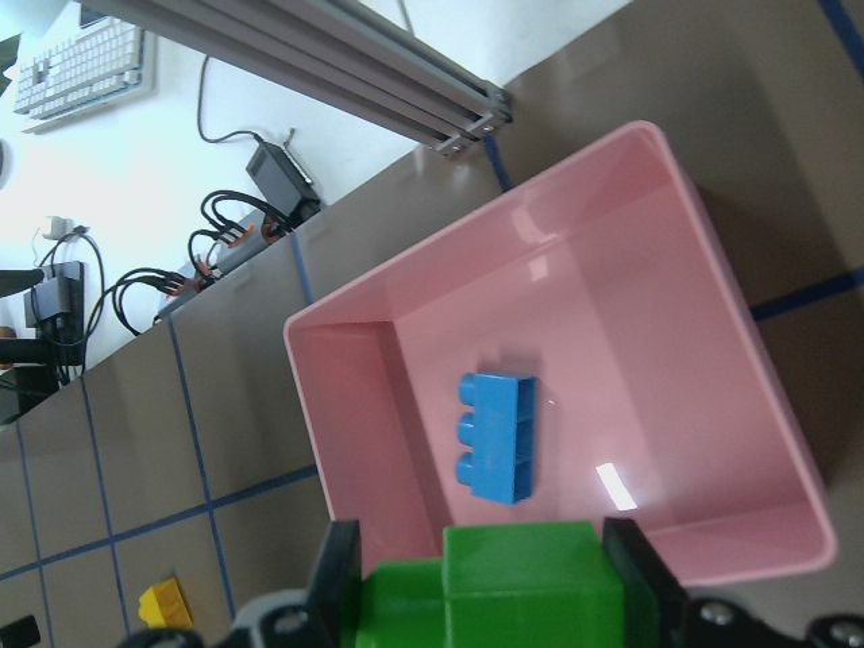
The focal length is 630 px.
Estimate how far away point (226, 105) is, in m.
0.822
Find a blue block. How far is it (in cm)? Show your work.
Location: (496, 469)
Edges: (493, 499), (496, 374)
Apparent size = √((496 - 493)² + (499 - 374)²) = 125 px
Actual size ≈ 9.4 cm
Depth = focal length × actual size / apparent size = 630 × 9.4 / 125 = 47.4 cm
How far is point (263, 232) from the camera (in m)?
0.737
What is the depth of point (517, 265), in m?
0.491
